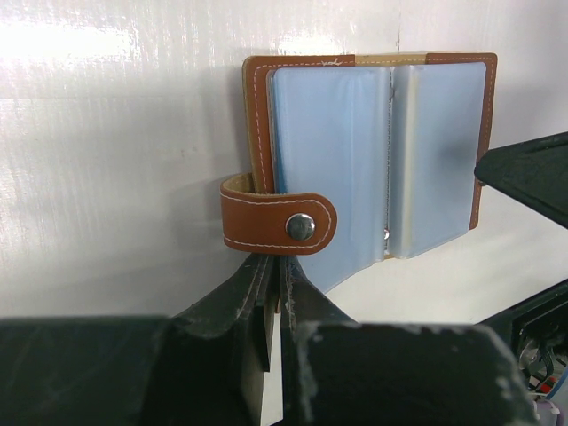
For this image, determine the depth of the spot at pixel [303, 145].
About 13.6 cm.

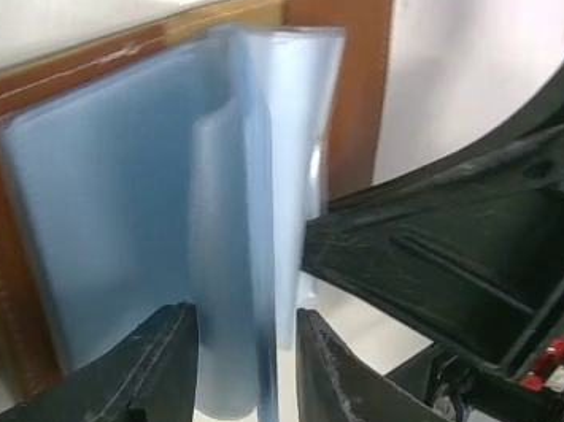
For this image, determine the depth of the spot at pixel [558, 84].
About 21.5 cm.

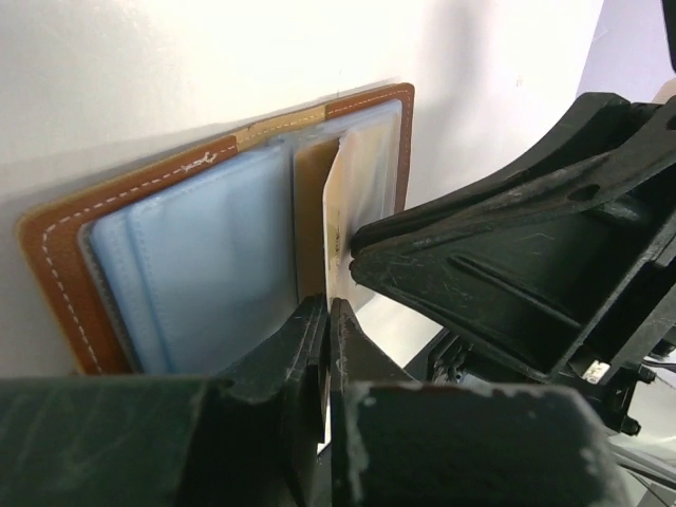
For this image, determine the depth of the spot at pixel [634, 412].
About 31.6 cm.

